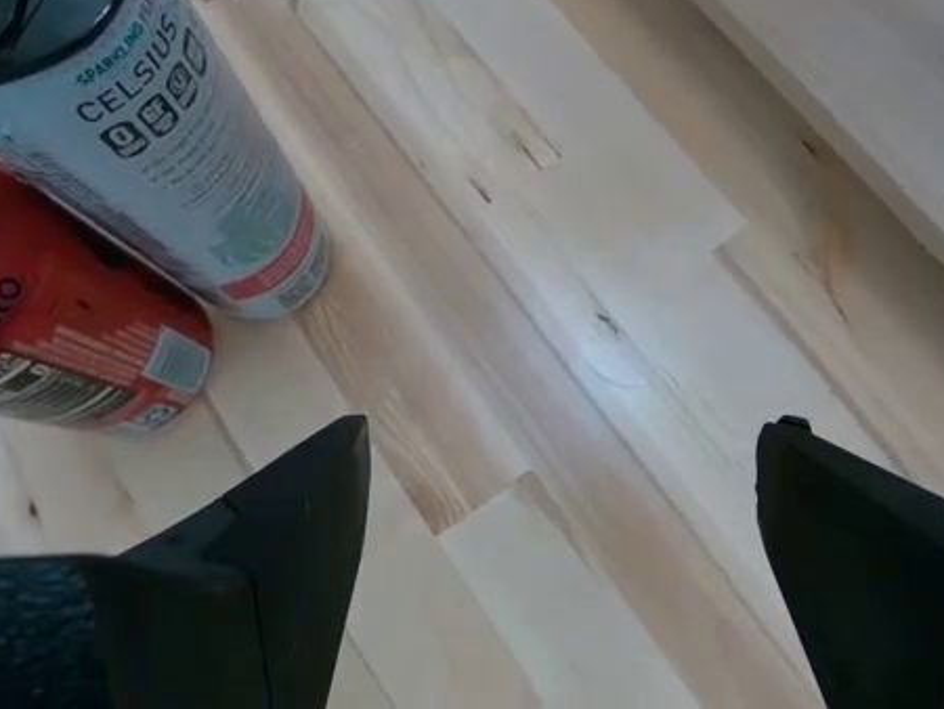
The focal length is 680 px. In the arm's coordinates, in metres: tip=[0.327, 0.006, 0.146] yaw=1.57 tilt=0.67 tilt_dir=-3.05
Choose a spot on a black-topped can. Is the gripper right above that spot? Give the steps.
Black-topped can: pixel (51, 47)
Spot straight below the gripper: (570, 510)
Error right in the picture ≈ -0.100 m
Error up in the picture ≈ 0.079 m
Picture right, in the arm's axes = (cos(yaw), sin(yaw)) = (cos(1.57), sin(1.57)) = (0.001, 1.000)
Picture up, in the arm's axes = (-sin(yaw), cos(yaw)) = (-1.000, 0.001)
Move = error right × picture right + error up × picture up = -0.100 × (0.001, 1.000) + 0.079 × (-1.000, 0.001) = (-0.079, -0.100) m
Target = tip + move = (0.327, 0.006) + (-0.079, -0.100) = (0.248, -0.094) m
Distance to move = √((-0.079)² + (-0.100)²) = 0.127 m
Lined up (within 0.02 m)? 0.127 ≥ 0.02, so no
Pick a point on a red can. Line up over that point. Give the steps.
Red can: pixel (1, 317)
Spot straight below the gripper: (570, 510)
Error right in the picture ≈ -0.137 m
Error up in the picture ≈ 0.039 m
Picture right, in the arm's axes = (cos(yaw), sin(yaw)) = (cos(1.57), sin(1.57)) = (0.001, 1.000)
Picture up, in the arm's axes = (-sin(yaw), cos(yaw)) = (-1.000, 0.001)
Move = error right × picture right + error up × picture up = -0.137 × (0.001, 1.000) + 0.039 × (-1.000, 0.001) = (-0.039, -0.137) m
Target = tip + move = (0.327, 0.006) + (-0.039, -0.137) = (0.288, -0.131) m
Distance to move = √((-0.039)² + (-0.137)²) = 0.142 m
Lined up already (within 0.02 m)? 0.142 ≥ 0.02, so no
